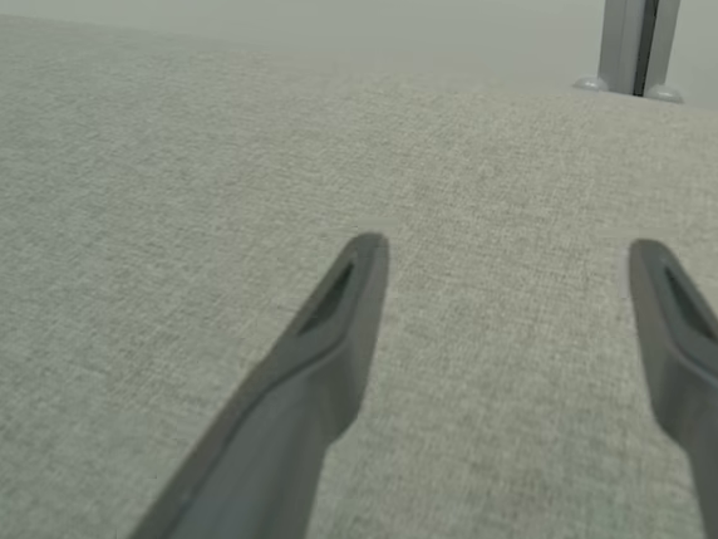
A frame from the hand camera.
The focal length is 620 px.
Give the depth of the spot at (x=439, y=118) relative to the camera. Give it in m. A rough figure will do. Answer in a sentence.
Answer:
The range from the camera to the spot at (x=439, y=118) is 0.26 m.
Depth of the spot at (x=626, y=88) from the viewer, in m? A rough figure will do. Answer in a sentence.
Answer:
The z-distance from the camera to the spot at (x=626, y=88) is 0.53 m.
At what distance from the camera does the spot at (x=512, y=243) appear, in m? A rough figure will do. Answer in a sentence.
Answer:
The camera is separated from the spot at (x=512, y=243) by 0.18 m.
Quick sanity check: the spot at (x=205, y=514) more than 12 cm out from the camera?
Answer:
no
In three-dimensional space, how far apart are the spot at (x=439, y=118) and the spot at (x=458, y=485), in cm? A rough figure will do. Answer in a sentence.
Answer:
The segment joining the spot at (x=439, y=118) and the spot at (x=458, y=485) has a length of 17 cm.
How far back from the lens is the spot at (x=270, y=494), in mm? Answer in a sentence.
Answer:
In this image, the depth of the spot at (x=270, y=494) is roughly 70 mm.
